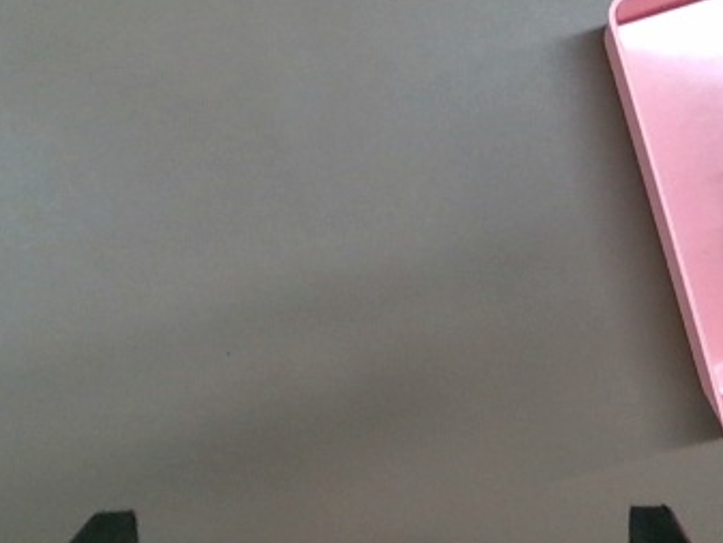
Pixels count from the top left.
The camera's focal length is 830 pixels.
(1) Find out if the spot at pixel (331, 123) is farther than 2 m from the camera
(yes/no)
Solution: no
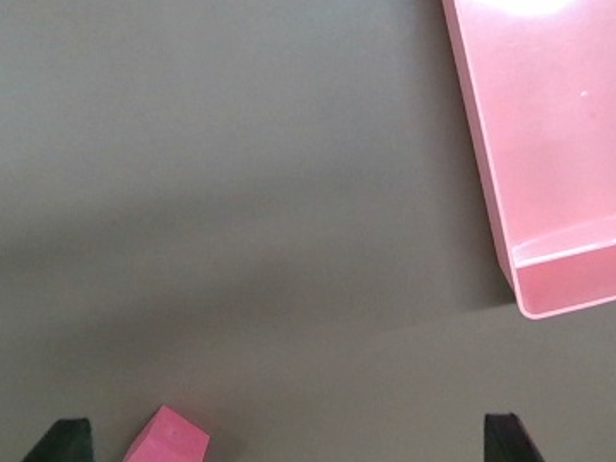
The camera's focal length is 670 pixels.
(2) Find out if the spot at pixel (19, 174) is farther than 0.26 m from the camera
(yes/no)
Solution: yes
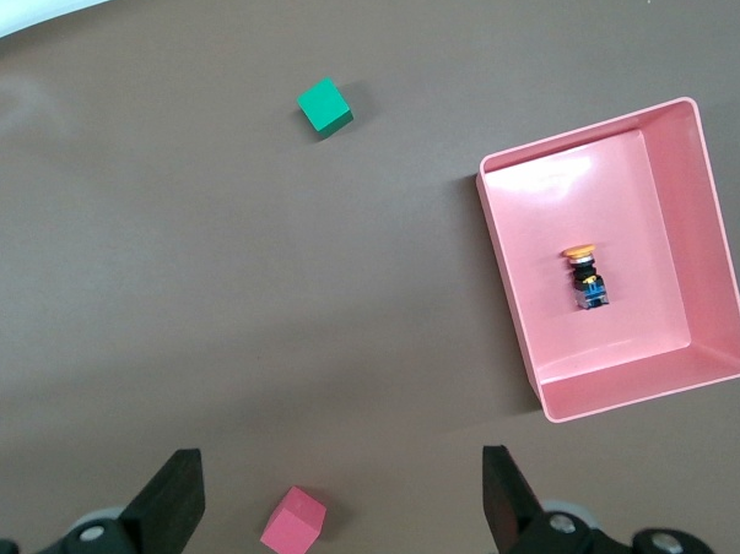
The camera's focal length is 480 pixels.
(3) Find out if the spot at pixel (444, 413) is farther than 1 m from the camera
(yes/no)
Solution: no
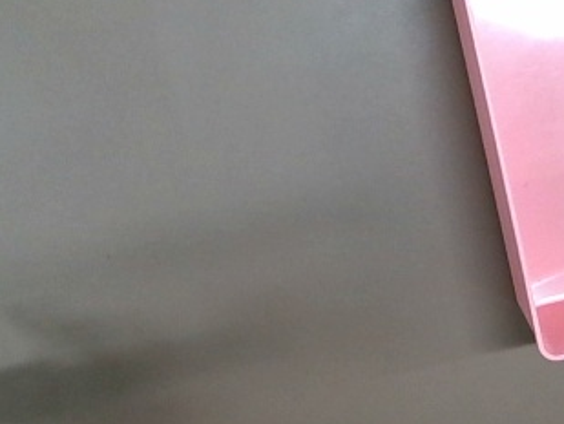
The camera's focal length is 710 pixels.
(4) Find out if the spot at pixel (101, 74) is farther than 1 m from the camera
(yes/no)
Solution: no
